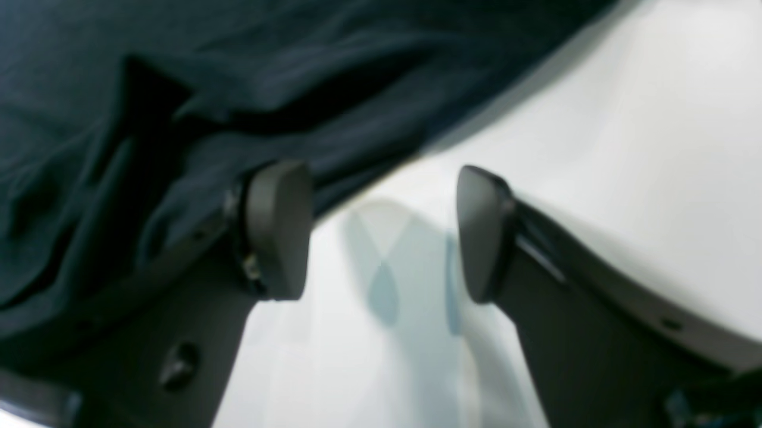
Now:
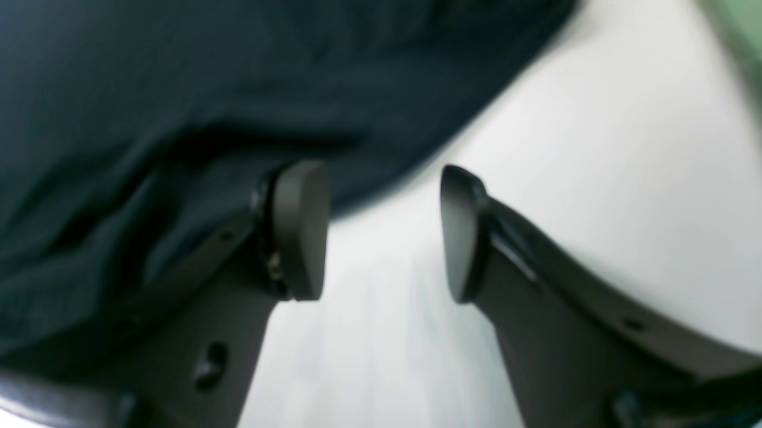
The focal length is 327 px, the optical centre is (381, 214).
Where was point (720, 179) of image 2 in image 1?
out of view
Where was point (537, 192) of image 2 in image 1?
hidden
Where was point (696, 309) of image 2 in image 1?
out of view
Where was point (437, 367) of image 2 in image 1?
out of view
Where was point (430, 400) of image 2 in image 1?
out of view
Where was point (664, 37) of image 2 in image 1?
out of view
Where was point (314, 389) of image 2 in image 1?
out of view
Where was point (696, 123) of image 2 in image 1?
out of view
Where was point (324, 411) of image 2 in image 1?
out of view
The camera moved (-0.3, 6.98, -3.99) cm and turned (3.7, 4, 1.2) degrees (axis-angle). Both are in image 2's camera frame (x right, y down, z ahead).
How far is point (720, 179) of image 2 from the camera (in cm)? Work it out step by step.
Match in image 1: out of view, so can't triangulate
Depth by eye ~ 15.1 cm
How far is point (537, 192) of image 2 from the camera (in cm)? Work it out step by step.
Match in image 1: hidden, so can't triangulate
Depth by eye ~ 15.6 cm
